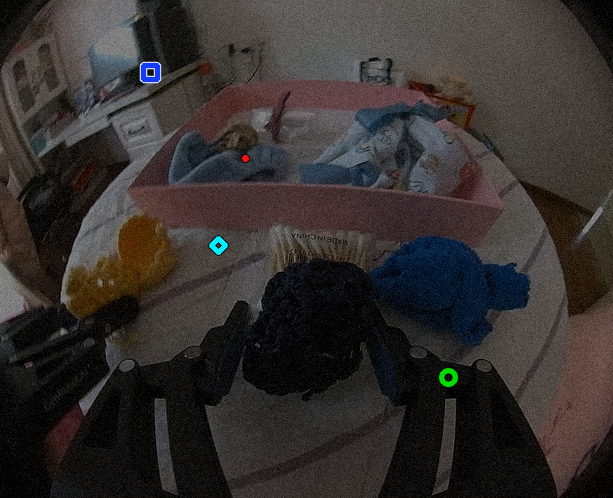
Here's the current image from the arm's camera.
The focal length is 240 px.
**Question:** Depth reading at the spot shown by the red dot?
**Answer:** 179 millimeters.

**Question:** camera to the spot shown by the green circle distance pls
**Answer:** 62 millimeters.

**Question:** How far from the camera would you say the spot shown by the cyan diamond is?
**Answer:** 167 millimeters.

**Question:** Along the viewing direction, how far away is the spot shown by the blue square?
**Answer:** 741 millimeters.

